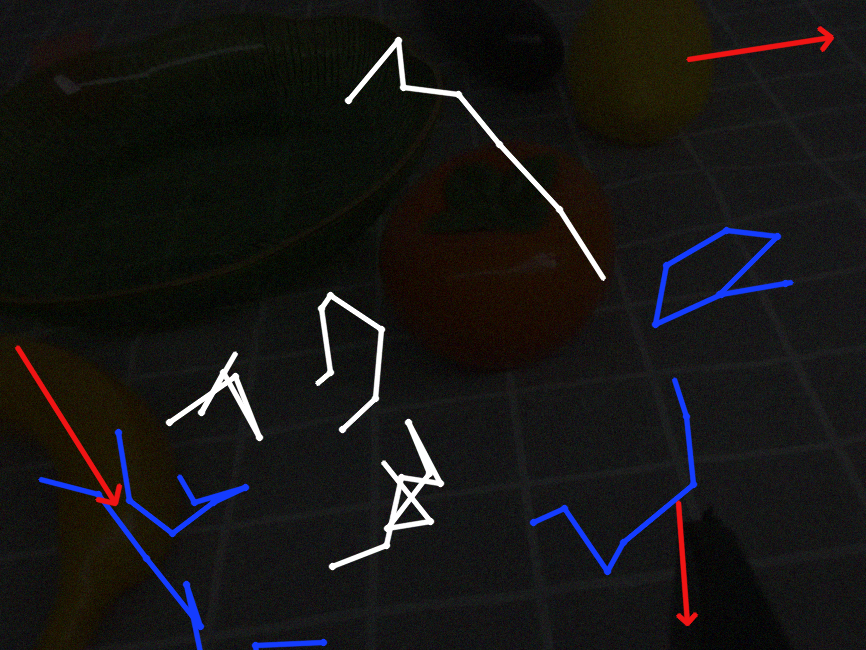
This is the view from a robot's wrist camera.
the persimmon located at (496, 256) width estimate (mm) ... 82
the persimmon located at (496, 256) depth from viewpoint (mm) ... 281
